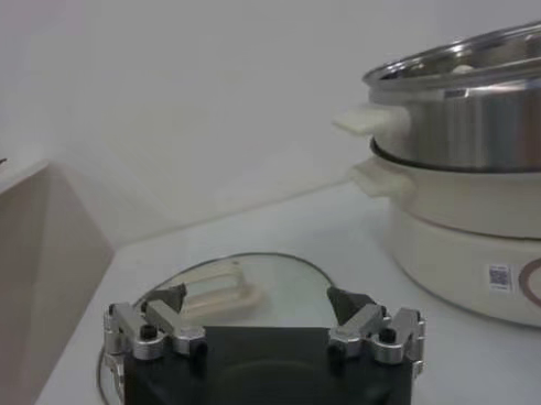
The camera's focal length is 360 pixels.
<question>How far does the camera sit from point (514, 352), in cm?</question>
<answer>approx. 30 cm</answer>
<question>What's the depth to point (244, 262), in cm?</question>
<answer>approx. 52 cm</answer>
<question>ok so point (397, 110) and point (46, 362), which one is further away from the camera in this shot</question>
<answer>point (46, 362)</answer>
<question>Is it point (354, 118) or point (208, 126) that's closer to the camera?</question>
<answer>point (354, 118)</answer>
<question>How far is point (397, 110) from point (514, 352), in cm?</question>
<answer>approx. 22 cm</answer>
